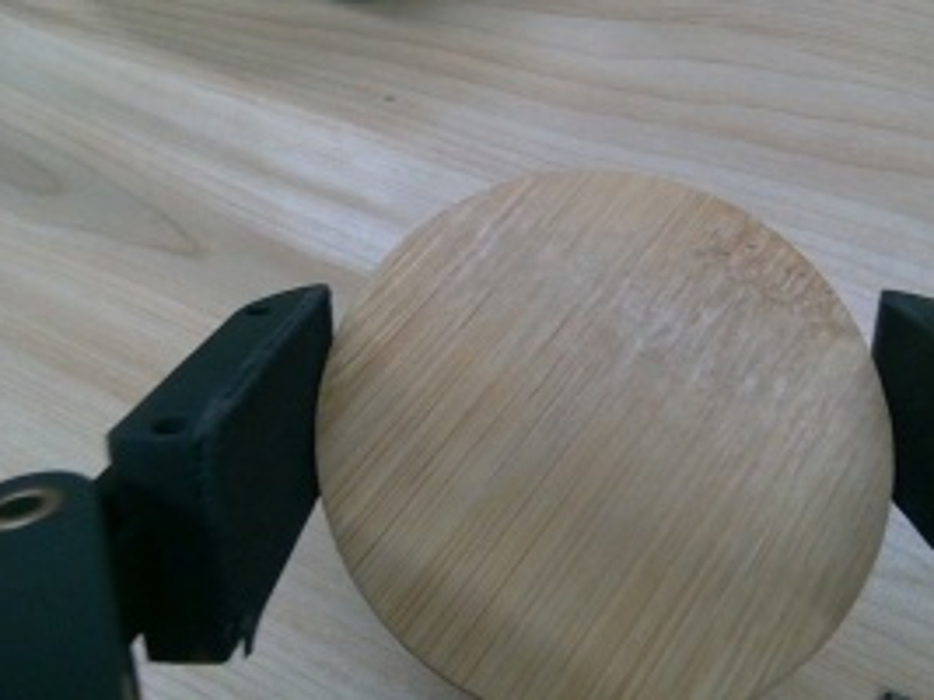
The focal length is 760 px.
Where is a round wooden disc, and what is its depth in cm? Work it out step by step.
Pixel: (603, 425)
Edges: (320, 434), (886, 434)
Size in pixels = 886 - 320 = 566 px
True size ≈ 6.3 cm
Depth = focal length * true size / size in pixels = 760 * 6.3 / 566 = 8.5 cm
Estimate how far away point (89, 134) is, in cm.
22.2
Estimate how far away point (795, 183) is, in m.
0.21
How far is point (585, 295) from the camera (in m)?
0.09
